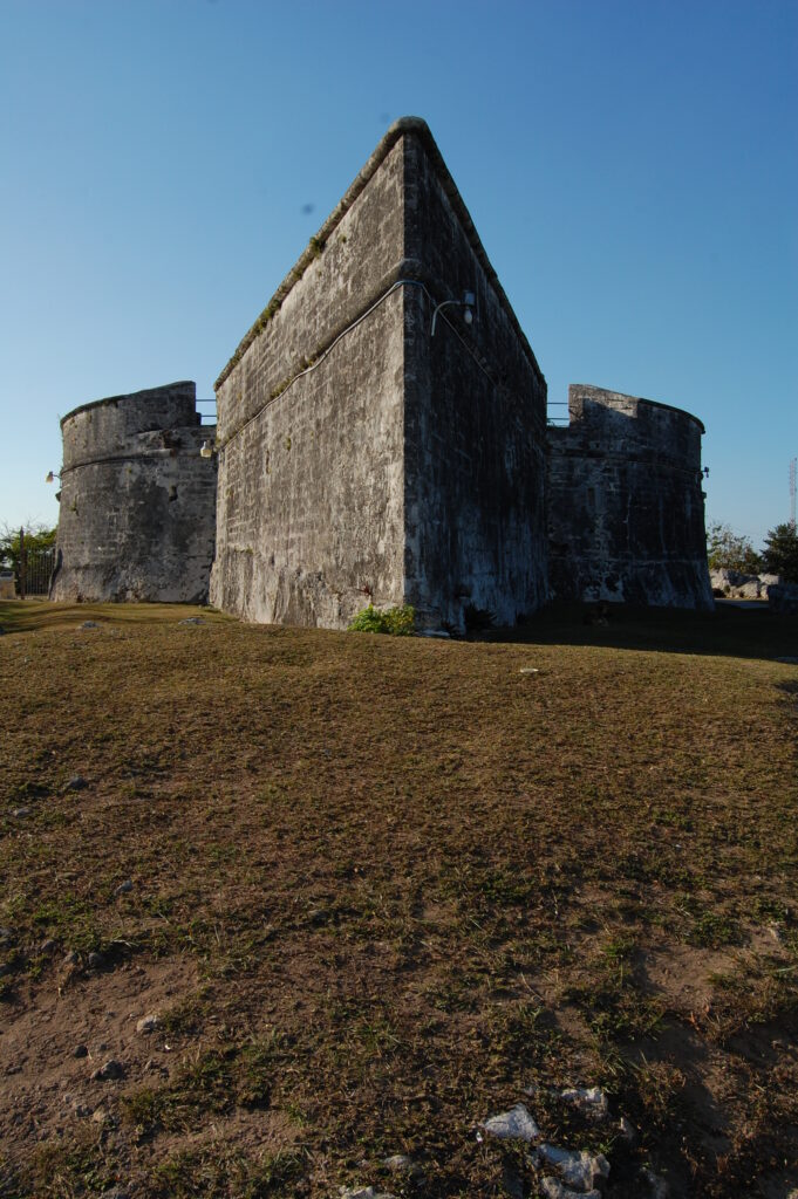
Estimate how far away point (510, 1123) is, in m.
2.04
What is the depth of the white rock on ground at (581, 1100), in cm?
215.2
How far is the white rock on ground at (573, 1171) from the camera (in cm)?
197.3
